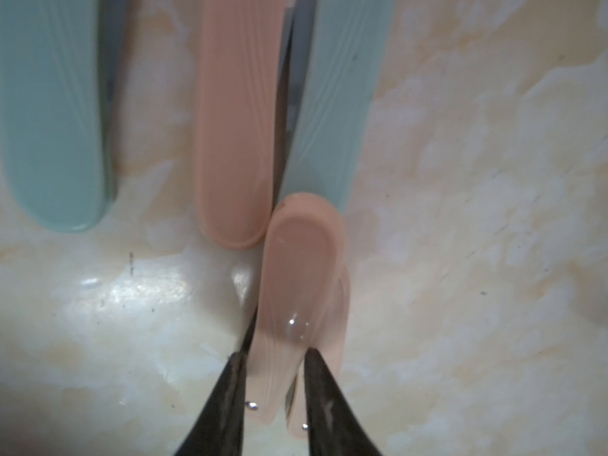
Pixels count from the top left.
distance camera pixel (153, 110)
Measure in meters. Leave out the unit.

0.064

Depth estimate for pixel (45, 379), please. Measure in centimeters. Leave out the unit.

8.7

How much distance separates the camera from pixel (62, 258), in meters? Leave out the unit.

0.072

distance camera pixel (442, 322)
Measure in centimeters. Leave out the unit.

13.4

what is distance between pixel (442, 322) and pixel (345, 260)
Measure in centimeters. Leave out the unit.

6.8

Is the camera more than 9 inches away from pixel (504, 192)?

No

